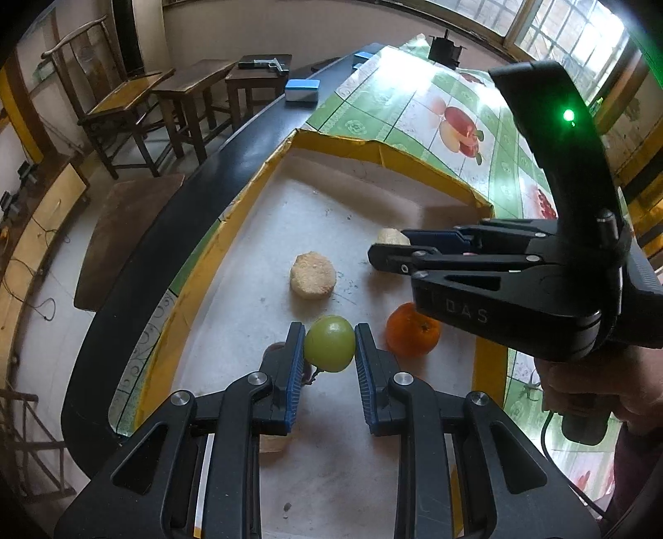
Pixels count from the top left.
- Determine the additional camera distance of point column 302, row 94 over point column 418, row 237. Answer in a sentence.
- With point column 418, row 237 set to zero depth, point column 302, row 94 sits at 7.7 cm.
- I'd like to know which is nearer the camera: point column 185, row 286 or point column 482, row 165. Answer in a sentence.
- For point column 185, row 286 versus point column 482, row 165, closer to the camera is point column 185, row 286.
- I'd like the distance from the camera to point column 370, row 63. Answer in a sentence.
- Relative to the camera, point column 370, row 63 sits at a depth of 25.7 cm.
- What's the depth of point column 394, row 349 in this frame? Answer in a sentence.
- The camera sees point column 394, row 349 at a depth of 15.3 cm.
